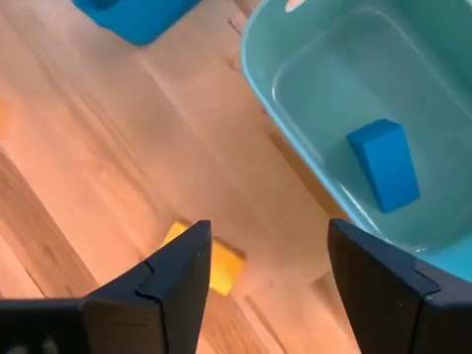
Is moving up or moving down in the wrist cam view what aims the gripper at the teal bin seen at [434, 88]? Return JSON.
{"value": "up"}
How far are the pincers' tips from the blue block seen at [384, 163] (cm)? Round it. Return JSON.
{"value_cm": 15}
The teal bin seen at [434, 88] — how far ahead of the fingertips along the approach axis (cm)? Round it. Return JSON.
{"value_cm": 15}
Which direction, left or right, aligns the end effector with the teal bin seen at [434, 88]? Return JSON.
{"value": "right"}
